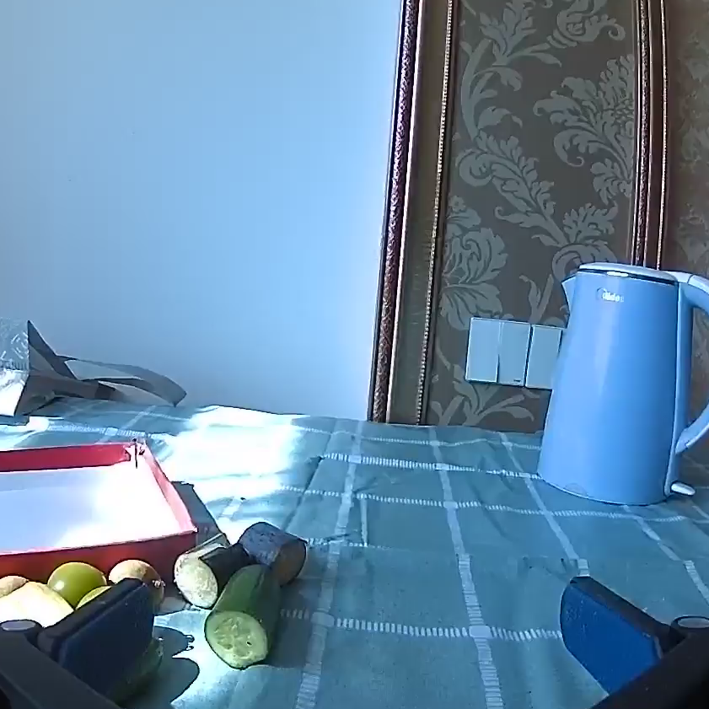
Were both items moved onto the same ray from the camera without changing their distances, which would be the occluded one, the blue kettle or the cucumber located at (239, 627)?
the blue kettle
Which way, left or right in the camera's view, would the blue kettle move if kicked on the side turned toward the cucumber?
right
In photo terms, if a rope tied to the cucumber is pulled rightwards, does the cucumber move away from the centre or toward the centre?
toward the centre
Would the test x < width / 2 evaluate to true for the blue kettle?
no
